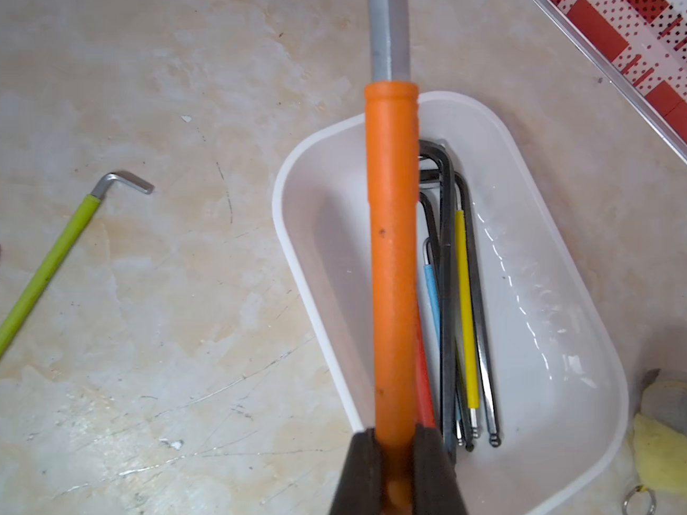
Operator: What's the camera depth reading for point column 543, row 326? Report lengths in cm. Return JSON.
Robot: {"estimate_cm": 26.0}
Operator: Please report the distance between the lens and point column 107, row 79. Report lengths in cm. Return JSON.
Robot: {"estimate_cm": 30.8}
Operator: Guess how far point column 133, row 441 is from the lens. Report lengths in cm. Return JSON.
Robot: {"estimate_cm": 25.7}
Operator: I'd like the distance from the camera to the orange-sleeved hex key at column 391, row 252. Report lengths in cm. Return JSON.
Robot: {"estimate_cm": 7.6}
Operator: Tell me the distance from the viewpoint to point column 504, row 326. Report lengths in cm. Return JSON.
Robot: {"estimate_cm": 27.4}
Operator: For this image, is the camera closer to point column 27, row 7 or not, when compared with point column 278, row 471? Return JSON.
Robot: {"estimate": false}
